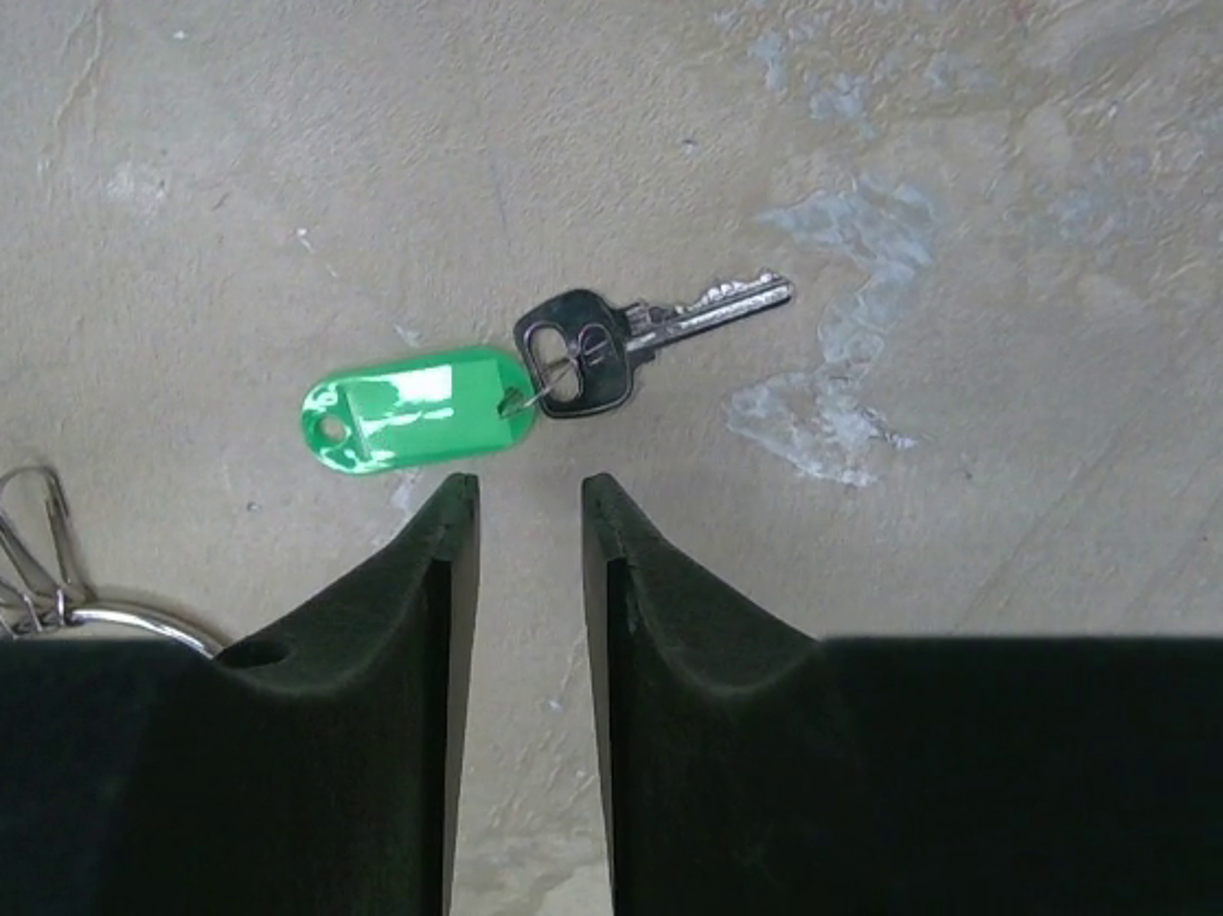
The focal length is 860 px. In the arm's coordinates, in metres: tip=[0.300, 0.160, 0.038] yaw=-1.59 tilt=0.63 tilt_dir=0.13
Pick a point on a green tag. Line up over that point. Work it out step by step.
Green tag: pixel (437, 406)
Spot straight below the gripper: (545, 444)
Error right in the picture ≈ -0.021 m
Error up in the picture ≈ 0.009 m
Picture right, in the arm's axes = (cos(yaw), sin(yaw)) = (cos(-1.59), sin(-1.59)) = (-0.019, -1.000)
Picture up, in the arm's axes = (-sin(yaw), cos(yaw)) = (1.000, -0.019)
Move = error right × picture right + error up × picture up = -0.021 × (-0.019, -1.000) + 0.009 × (1.000, -0.019) = (0.009, 0.021) m
Goal = tip + move = (0.300, 0.160) + (0.009, 0.021) = (0.309, 0.181) m
Length of the move = √(0.009² + 0.021²) = 0.023 m
Lined up before moving (within 0.02 m)? 0.023 ≥ 0.02, so no
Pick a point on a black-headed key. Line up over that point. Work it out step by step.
Black-headed key: pixel (612, 340)
Spot straight below the gripper: (545, 444)
Error right in the picture ≈ 0.013 m
Error up in the picture ≈ 0.022 m
Picture right, in the arm's axes = (cos(yaw), sin(yaw)) = (cos(-1.59), sin(-1.59)) = (-0.019, -1.000)
Picture up, in the arm's axes = (-sin(yaw), cos(yaw)) = (1.000, -0.019)
Move = error right × picture right + error up × picture up = 0.013 × (-0.019, -1.000) + 0.022 × (1.000, -0.019) = (0.022, -0.013) m
Goal = tip + move = (0.300, 0.160) + (0.022, -0.013) = (0.322, 0.147) m
Length of the move = √(0.022² + (-0.013)²) = 0.026 m
Lined up before moving (within 0.02 m)? 0.026 ≥ 0.02, so no
